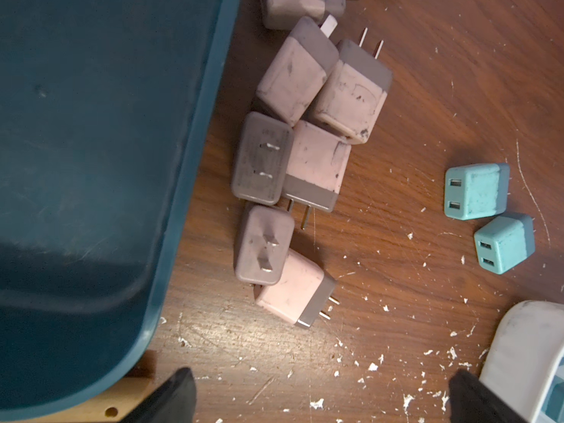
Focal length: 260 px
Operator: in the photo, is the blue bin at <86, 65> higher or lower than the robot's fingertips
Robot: higher
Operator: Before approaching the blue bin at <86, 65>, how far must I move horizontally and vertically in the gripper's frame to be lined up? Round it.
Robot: 12 centimeters left, then 9 centimeters up
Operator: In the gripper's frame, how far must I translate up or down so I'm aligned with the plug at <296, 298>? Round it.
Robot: 4 centimeters down
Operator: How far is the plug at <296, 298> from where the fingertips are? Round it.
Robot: 8 centimeters
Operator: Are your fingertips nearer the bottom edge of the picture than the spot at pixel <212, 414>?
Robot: no
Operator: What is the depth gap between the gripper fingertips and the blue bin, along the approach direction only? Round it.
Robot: 9 centimeters
